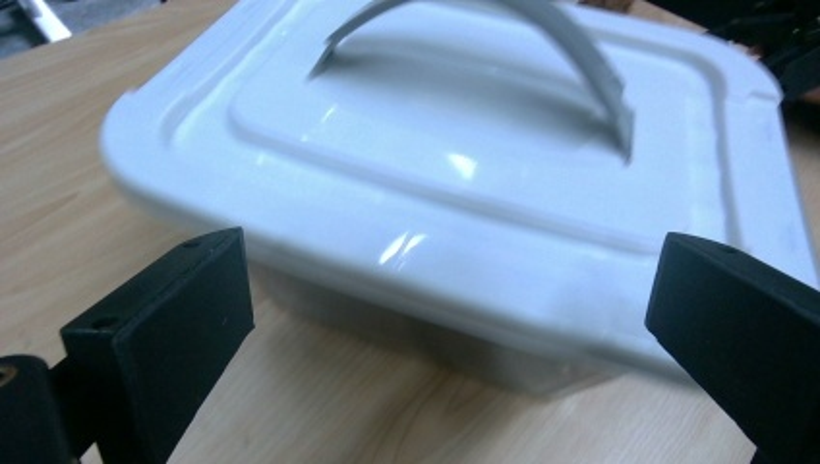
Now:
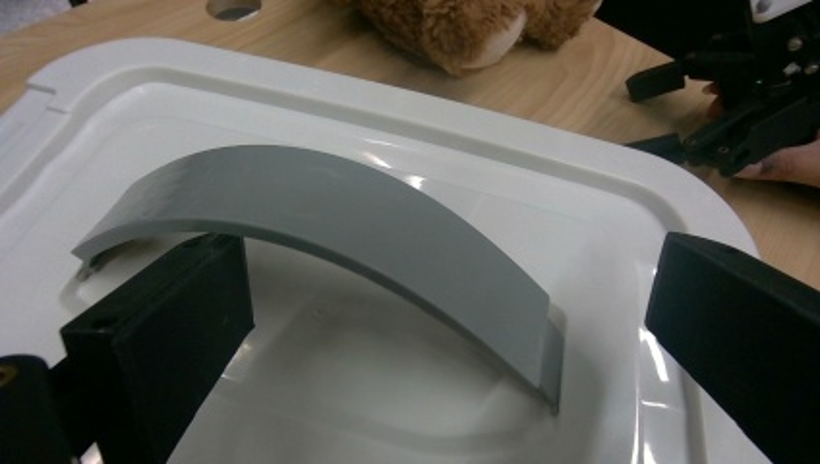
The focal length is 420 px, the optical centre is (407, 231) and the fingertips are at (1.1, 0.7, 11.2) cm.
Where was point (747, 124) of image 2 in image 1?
[784, 64]
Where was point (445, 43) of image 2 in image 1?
out of view
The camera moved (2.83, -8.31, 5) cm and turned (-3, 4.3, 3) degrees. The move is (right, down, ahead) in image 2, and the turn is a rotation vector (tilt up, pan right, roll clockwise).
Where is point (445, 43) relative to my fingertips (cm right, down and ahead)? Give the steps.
Match in image 1: out of view, so can't triangulate
Depth by eye ≈ 26.0 cm
Right of the camera = (x − centre x) × depth / focal length = (445 − 407) × 26.0 / 420 = 2.4 cm
Down from the camera = (y − centre y) × depth / focal length = (43 − 231) × 26.0 / 420 = -11.6 cm
Offset = (right, down, depth) − fingertips = (2.4, -11.6, 26.0) − (1.1, 0.7, 11.2) = (1.3, -12.3, 14.8) cm
Between the fingers? no
